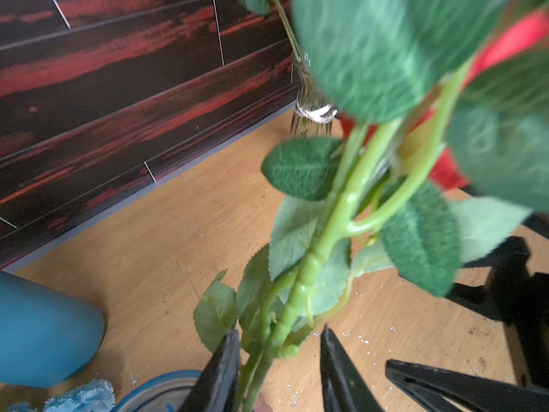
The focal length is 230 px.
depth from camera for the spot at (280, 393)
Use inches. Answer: Around 12 in.
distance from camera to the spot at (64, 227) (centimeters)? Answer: Looks like 43 cm.
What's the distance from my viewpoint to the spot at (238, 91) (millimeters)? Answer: 538 mm from the camera.
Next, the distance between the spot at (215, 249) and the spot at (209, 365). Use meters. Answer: I'd say 0.35 m.
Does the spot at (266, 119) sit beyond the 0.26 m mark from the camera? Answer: yes
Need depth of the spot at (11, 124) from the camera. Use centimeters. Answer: Maybe 31 cm.
